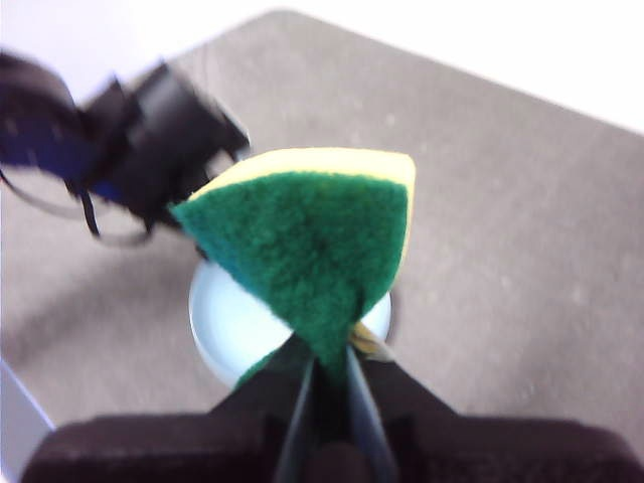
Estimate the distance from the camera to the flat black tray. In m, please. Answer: I don't see a flat black tray.
What distance separates the point at column 344, row 115 from the point at column 505, row 71? In m, please. Answer: 0.285 m
